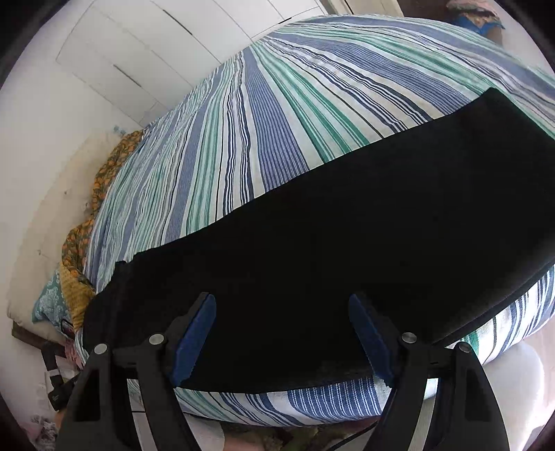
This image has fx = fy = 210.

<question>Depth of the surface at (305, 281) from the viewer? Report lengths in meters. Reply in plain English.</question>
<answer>I'd say 0.13 m.</answer>
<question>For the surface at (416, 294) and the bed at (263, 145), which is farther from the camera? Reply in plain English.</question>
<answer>That's the bed at (263, 145).</answer>
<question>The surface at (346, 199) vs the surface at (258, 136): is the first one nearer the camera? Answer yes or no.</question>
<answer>yes</answer>
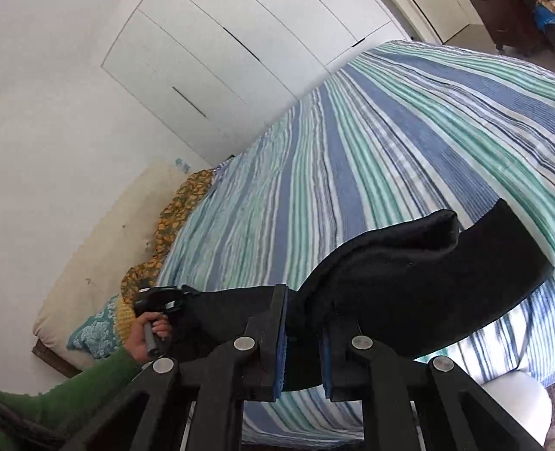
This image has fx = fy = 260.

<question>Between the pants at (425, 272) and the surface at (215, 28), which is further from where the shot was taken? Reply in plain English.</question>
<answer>The surface at (215, 28) is more distant.</answer>
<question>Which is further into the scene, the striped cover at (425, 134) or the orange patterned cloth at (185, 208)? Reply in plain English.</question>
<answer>It would be the orange patterned cloth.</answer>
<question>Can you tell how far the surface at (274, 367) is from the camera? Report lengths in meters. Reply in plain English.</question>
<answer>About 0.07 m from the camera.</answer>
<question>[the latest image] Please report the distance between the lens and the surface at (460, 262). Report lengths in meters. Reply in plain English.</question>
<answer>Estimated at 0.23 m.</answer>
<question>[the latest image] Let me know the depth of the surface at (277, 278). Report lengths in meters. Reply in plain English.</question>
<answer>It's 0.54 m away.</answer>
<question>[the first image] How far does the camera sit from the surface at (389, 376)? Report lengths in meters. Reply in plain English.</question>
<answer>0.06 m from the camera.</answer>
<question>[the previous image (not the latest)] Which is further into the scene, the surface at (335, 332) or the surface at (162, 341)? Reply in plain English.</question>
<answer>The surface at (335, 332) is the more distant one.</answer>
